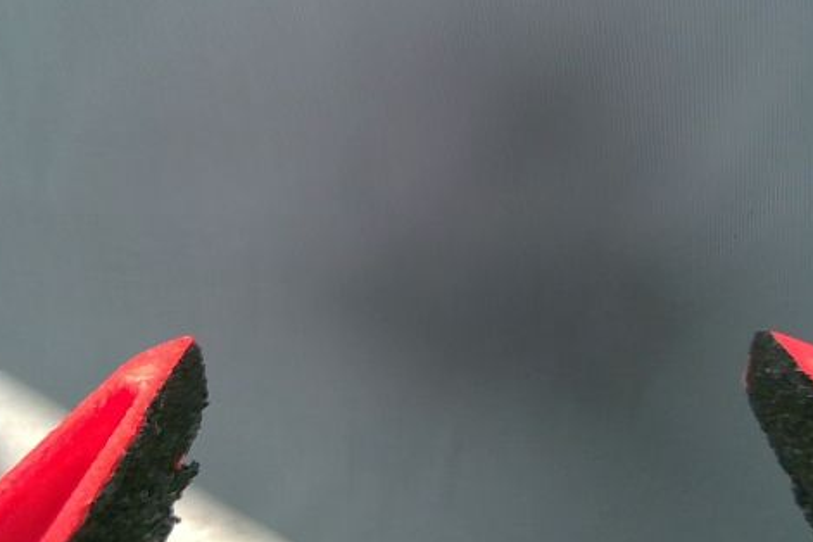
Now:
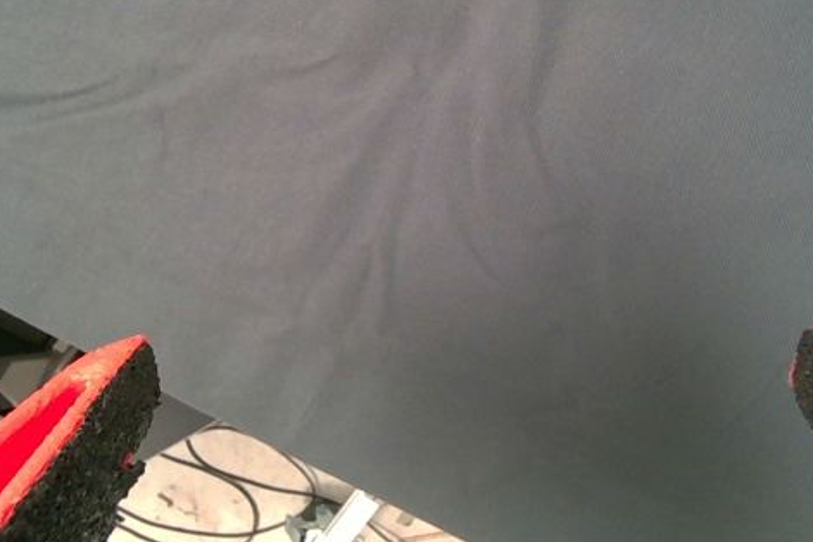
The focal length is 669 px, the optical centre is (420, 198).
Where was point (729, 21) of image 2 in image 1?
out of view
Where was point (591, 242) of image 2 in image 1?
[647, 483]
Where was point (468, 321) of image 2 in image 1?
[510, 522]
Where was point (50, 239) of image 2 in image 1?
hidden
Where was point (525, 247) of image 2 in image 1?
[584, 476]
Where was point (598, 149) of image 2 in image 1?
[682, 413]
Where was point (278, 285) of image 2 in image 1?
[334, 463]
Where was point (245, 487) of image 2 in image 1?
hidden
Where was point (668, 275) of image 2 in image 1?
[708, 520]
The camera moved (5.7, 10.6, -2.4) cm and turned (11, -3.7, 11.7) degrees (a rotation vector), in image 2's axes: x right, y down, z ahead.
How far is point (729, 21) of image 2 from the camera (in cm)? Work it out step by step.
Same point in image 1: out of view, so can't triangulate
Estimated depth ≈ 20.8 cm
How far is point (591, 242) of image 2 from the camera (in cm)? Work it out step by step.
Same point in image 1: (647, 483)
Lens distortion: small
Without the rotation = (647, 483) rotated by (-11, 3.7, -11.7) degrees = (798, 594)
Parallax in y = 594 - 242 = 352 px
Pixels from centre = 594 - 198 = 396 px
Depth = (focal length · move down - pixels from centre · move ahead) / parallax = (669 · 10.6 - 396 · (-2.4)) / 352 = (7091.4 - (-950.4)) / 352 = 8041.8 / 352 = 22.8 cm
